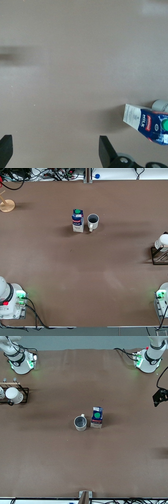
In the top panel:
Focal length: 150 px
How should I move, left or right, to get my gripper in line with the milk located at (153, 125)? Answer: right
Ignoring left-right and up-down, how far ahead of the fingers along the tool axis is the milk located at (153, 125)? Answer: 24.4cm
